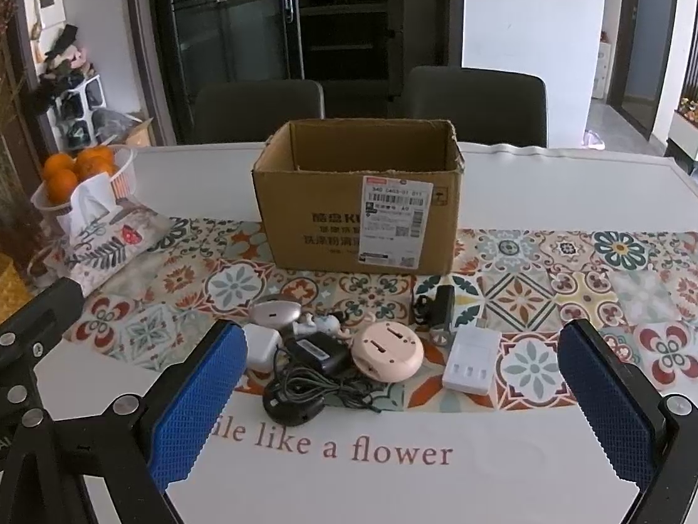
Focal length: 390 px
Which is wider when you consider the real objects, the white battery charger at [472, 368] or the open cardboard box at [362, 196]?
The open cardboard box

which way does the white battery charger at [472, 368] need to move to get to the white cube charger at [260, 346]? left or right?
Left

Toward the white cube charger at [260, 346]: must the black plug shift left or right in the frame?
Left

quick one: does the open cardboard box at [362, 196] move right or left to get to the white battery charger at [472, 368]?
Right

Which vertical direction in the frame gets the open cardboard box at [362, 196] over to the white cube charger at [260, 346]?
Down

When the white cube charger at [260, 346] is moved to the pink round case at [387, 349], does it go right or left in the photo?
Right

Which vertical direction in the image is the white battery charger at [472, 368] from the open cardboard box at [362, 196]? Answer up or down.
Down

